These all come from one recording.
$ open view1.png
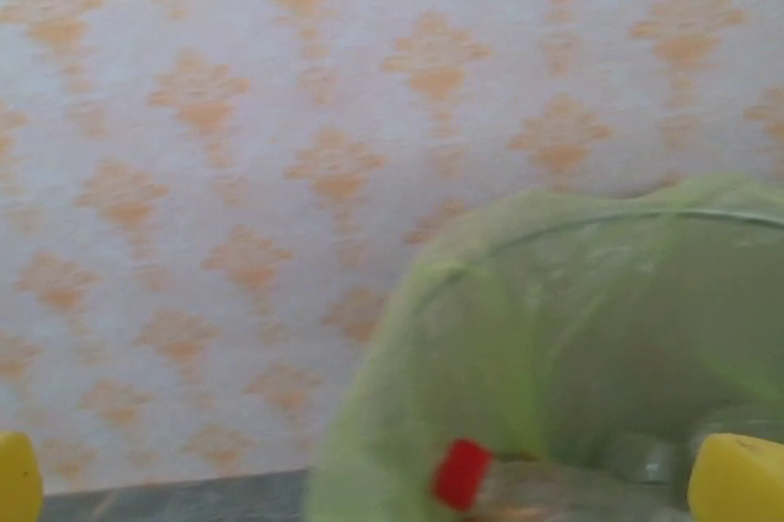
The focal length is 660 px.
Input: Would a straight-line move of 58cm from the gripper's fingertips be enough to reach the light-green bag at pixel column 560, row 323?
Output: Yep
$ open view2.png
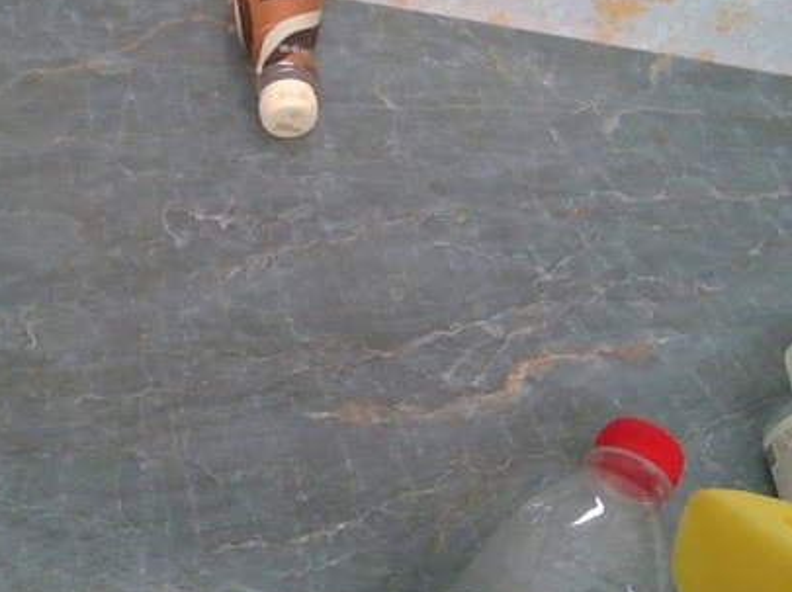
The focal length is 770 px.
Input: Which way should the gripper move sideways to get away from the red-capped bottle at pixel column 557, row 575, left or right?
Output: Left
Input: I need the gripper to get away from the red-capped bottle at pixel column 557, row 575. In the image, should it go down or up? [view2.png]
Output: Up
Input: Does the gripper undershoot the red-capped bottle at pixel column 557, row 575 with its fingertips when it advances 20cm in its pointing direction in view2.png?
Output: Nope
